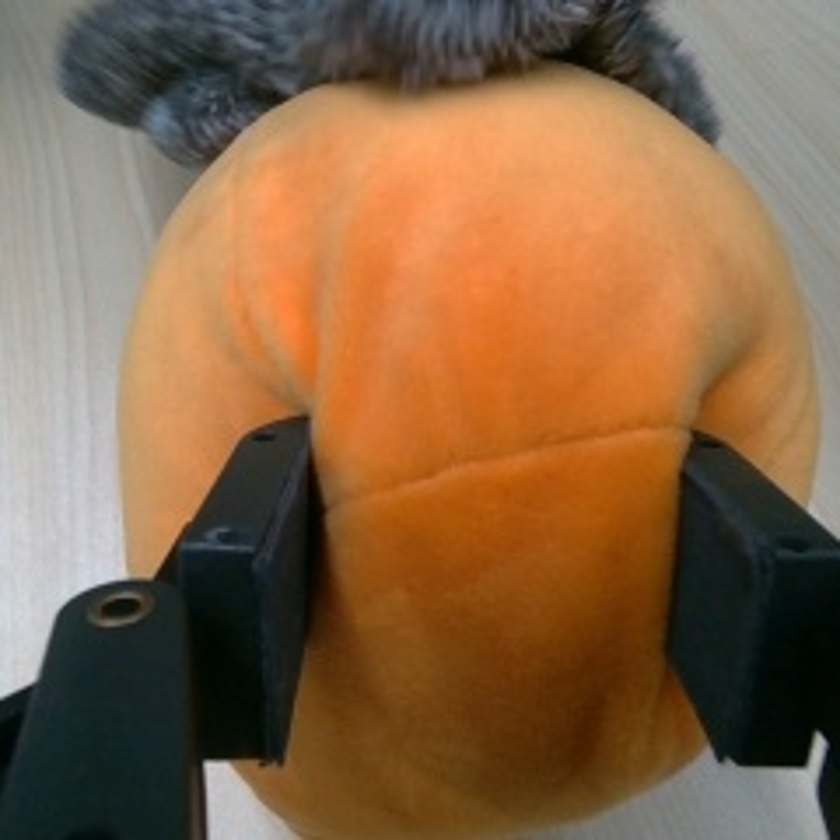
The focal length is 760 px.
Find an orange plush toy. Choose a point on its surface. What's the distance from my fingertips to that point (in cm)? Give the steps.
Where the fingertips would meet: at (462, 464), depth ~ 11.2 cm
Orange plush toy: at (470, 271), depth ~ 8.1 cm
Forward = object depth - fingertip depth = 8.1 - 11.2 = -3.1 cm
Right of the fingertips ~ -0.2 cm
Down from the fingertips ~ -2.2 cm
Distance = sqrt(forward**2 + right**2 + down**2) = sqrt((-3.1)**2 + (-0.2)**2 + (-2.2)**2) = 3.8 cm
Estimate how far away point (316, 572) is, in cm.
8.6
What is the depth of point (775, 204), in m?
0.258
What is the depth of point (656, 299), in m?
0.084
